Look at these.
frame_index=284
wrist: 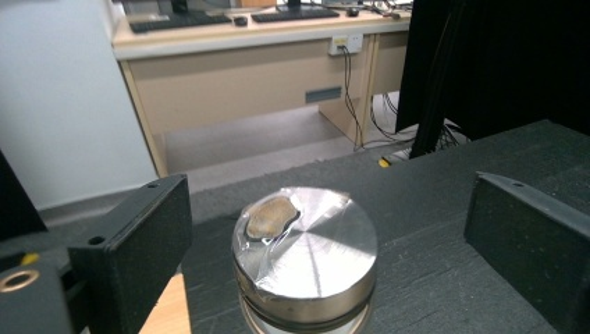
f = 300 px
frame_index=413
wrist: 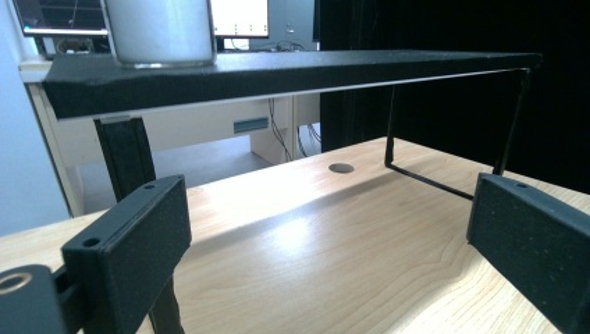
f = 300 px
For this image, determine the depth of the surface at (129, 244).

~0.2 feet.

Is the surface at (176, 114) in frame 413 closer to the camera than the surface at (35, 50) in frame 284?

No.

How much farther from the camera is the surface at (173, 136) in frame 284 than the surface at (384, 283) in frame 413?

6.7 feet.

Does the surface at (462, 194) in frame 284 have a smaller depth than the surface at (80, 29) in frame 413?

Yes.

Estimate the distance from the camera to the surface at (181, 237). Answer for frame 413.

~0.3 feet.

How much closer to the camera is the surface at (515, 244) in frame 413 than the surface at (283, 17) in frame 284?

5.2 feet.

